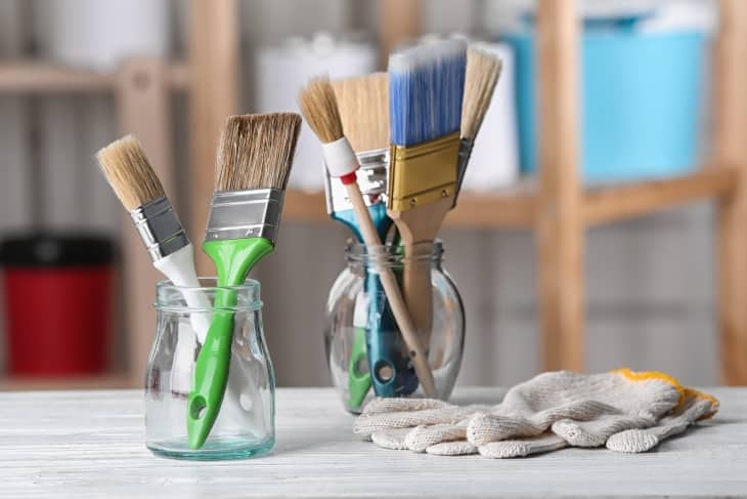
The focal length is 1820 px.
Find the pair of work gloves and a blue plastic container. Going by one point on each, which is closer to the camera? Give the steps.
Pair of work gloves: pixel (543, 415), depth: about 120.3 cm
Blue plastic container: pixel (625, 104), depth: about 214.0 cm
Depths: 120.3 < 214.0
Closer: pair of work gloves
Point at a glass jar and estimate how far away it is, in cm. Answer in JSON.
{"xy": [178, 372], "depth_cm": 115.9}
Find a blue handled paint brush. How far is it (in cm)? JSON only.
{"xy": [371, 183], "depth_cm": 126.6}
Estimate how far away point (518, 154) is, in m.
2.167
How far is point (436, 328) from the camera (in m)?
1.271
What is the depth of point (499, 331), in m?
2.429
